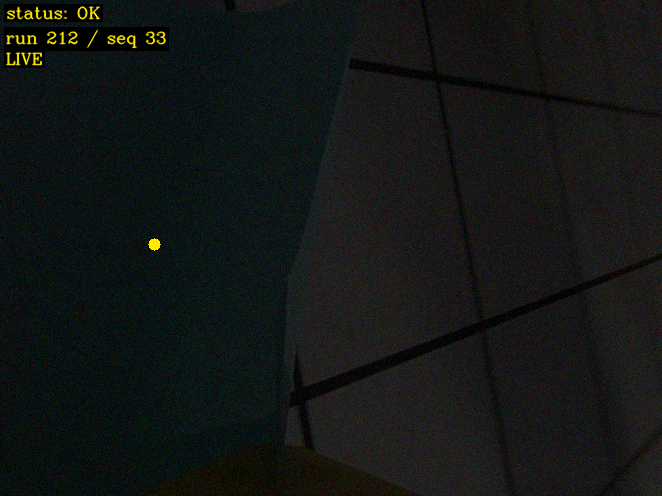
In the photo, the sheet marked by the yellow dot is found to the left of the gripper.
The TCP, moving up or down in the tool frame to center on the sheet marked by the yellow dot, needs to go 0.020 metres up.
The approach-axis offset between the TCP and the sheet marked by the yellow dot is 0.052 metres.
